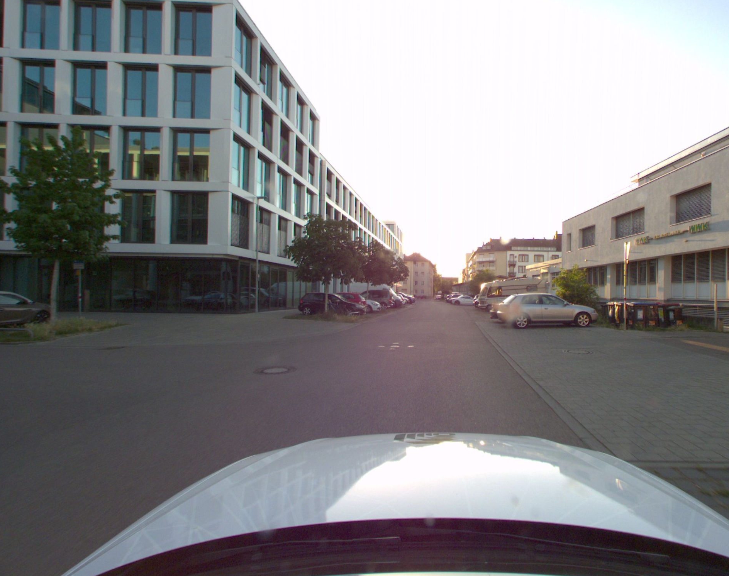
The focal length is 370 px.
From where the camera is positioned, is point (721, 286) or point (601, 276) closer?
point (721, 286)

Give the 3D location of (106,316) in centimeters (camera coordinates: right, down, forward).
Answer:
(-1246, 141, 2060)

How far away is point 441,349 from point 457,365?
223cm

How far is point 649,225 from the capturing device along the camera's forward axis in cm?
2136

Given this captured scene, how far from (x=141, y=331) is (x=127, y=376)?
8949 millimetres

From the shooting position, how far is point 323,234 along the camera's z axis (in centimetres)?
2112

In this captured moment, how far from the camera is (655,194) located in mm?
20864

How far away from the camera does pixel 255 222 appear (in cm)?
2461

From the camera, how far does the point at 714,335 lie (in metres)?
11.0

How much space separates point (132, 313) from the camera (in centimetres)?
2336

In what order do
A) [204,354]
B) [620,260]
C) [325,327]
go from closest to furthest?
[204,354] < [325,327] < [620,260]

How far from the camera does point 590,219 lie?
28.8 m

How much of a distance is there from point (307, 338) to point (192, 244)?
11.9 meters

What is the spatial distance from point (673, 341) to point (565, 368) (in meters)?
5.94

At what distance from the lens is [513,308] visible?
14440 mm

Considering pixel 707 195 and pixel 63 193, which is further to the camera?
pixel 707 195

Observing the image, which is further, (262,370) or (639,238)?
(639,238)

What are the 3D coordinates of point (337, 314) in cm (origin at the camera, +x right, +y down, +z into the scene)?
(-138, 146, 2157)

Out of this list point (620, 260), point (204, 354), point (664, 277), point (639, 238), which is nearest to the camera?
point (204, 354)

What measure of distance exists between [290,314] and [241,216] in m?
6.50

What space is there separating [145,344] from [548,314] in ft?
46.7

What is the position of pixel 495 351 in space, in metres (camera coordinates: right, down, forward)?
(3.35, 1.59, 9.07)

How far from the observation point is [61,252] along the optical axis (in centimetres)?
1529
